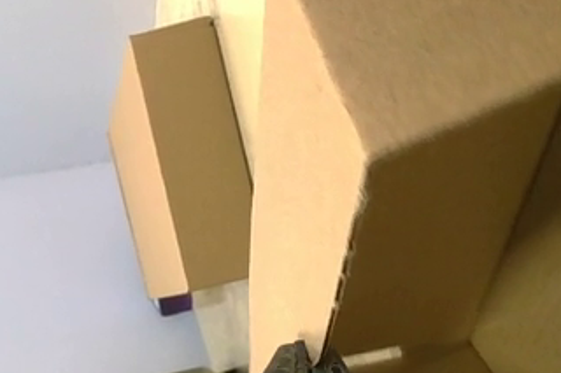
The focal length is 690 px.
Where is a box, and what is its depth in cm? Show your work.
Position in the image: (174, 130)
Opposite edges: (149, 32), (209, 286)
Apparent size = sqrt((209 - 149)**2 + (286 - 32)**2) = 261 px
Physical size ~ 17.9 cm
Depth = focal length * physical size / apparent size = 690 * 17.9 / 261 = 47.3 cm
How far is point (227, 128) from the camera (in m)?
0.487
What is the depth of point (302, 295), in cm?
14.5
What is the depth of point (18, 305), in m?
0.819
